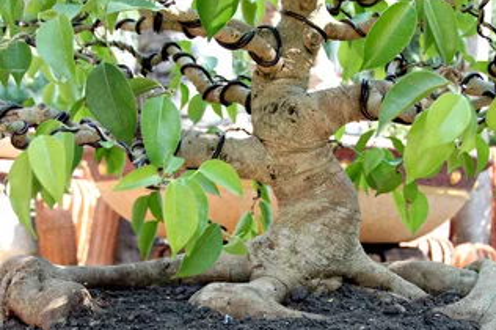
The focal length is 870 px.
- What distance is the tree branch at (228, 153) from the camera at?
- ~772mm
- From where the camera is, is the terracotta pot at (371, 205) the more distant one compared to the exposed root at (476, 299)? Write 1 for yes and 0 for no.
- 1
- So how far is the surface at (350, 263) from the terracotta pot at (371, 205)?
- ~571mm
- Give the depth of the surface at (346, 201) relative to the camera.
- ~790mm
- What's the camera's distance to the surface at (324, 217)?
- ~783mm
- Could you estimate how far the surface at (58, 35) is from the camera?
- ~490mm
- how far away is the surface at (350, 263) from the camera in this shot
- ~799mm
